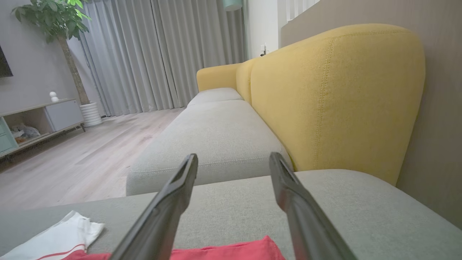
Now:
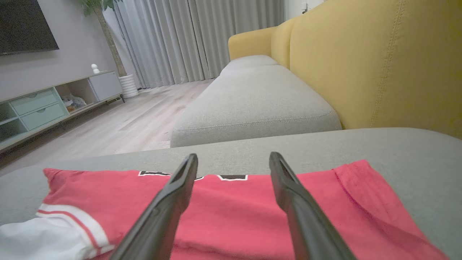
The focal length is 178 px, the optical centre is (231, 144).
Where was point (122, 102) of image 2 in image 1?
[83, 131]
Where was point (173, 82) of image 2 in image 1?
[141, 110]
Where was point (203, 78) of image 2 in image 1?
[172, 107]
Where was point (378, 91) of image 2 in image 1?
[316, 136]
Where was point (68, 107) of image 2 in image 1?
[17, 138]
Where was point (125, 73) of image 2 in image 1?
[88, 101]
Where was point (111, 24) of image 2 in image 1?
[76, 52]
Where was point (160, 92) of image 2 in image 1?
[125, 121]
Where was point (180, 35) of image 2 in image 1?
[149, 66]
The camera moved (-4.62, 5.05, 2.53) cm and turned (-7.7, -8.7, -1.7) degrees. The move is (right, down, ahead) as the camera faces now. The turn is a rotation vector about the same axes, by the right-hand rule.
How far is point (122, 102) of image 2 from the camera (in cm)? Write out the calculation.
Match in image 1: (83, 131)
Lens distortion: small
Corrected for the turn = (83, 131) rotated by (7.7, 8.7, 1.7) degrees = (122, 105)
Shift in y = 105 - 102 = 3 px, too small to triangulate
Depth by eye ≈ 284.8 cm
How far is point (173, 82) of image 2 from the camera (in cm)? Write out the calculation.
Match in image 1: (141, 110)
Lens distortion: small
Corrected for the turn = (141, 110) rotated by (7.7, 8.7, 1.7) degrees = (172, 85)
Shift in y = 85 - 82 = 3 px, too small to triangulate
Depth by eye ≈ 362.1 cm
